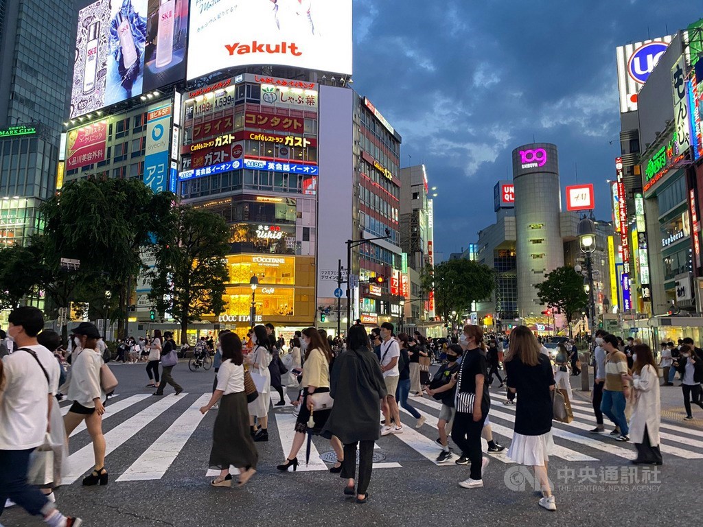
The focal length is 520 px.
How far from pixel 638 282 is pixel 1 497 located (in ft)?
181

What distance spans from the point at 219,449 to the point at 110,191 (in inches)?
1180

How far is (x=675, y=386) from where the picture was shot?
754 inches

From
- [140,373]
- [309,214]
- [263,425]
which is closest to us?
[263,425]

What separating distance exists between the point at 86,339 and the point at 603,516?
583 cm

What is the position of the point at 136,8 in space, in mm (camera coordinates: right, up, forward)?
(-29615, 35094, 71312)

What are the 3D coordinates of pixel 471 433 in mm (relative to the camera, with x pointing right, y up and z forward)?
(1336, -1884, 5746)

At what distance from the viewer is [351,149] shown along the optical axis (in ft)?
195

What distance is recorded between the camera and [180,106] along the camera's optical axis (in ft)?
202

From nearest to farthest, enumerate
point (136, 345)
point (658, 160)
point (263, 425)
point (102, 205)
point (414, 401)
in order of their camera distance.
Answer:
point (263, 425)
point (414, 401)
point (102, 205)
point (136, 345)
point (658, 160)

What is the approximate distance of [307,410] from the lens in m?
6.33

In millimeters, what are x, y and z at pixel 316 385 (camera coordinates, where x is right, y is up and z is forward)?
(-431, -1516, 6449)

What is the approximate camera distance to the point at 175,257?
3547cm

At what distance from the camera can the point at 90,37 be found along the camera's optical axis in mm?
76750

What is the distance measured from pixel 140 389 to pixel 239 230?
3835cm

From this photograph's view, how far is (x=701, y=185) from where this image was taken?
36000mm

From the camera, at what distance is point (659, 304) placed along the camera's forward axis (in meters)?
46.2

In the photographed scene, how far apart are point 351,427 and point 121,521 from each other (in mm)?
2271

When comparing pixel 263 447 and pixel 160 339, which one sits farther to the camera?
pixel 160 339

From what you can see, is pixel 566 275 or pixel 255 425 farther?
pixel 566 275

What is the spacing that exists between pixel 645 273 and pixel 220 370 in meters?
51.4

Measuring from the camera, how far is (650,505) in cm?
518

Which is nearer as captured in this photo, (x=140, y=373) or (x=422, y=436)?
(x=422, y=436)
